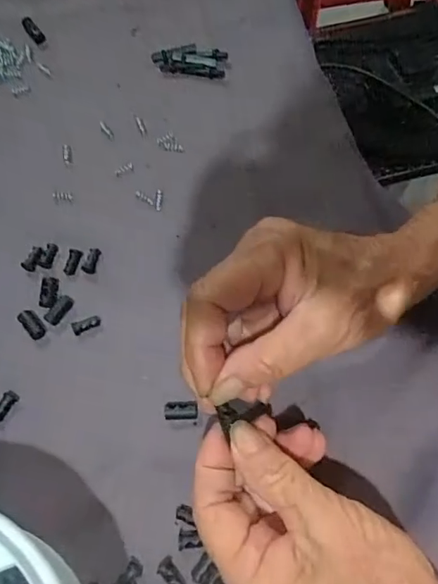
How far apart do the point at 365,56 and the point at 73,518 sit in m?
0.55

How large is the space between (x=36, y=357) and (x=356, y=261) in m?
0.20

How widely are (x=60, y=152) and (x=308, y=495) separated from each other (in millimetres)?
288

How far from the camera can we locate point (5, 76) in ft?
1.31

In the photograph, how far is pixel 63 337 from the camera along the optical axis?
12.39 inches

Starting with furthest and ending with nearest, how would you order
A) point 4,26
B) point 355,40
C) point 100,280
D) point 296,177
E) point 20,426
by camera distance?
1. point 355,40
2. point 4,26
3. point 296,177
4. point 100,280
5. point 20,426

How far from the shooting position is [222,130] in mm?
366

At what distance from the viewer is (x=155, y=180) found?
0.36 metres

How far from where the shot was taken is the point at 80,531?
0.870ft

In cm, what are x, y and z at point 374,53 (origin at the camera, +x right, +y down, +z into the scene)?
(17.8, -27.2, 57.9)

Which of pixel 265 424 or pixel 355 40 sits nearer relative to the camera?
pixel 265 424

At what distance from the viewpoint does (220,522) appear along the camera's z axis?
21.6cm

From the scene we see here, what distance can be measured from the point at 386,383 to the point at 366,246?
0.328 ft

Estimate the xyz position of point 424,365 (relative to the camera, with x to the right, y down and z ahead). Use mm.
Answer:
(116, 41, 284)

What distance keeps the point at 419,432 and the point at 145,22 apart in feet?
1.21

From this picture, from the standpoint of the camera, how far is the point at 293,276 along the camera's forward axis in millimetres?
215

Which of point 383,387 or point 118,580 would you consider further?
point 383,387

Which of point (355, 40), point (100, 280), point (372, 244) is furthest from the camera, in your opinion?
point (355, 40)

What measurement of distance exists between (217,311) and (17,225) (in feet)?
0.64

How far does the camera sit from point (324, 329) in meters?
0.21

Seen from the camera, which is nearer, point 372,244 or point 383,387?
point 372,244

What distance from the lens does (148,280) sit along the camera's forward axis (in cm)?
33.2

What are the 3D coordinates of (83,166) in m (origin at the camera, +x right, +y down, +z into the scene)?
(-0.096, -0.089, 0.365)
